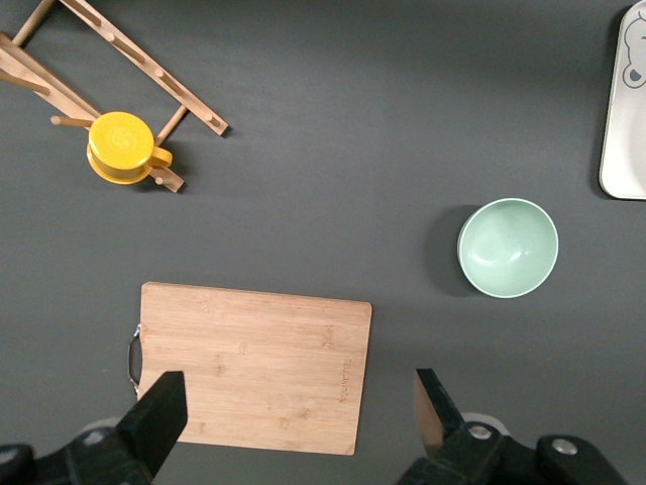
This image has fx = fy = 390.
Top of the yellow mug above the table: 11 centimetres
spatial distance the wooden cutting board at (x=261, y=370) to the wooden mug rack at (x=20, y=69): 49 centimetres
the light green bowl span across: 13 centimetres
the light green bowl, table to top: 5 centimetres
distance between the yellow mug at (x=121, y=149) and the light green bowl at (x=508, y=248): 52 centimetres
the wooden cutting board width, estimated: 33 centimetres
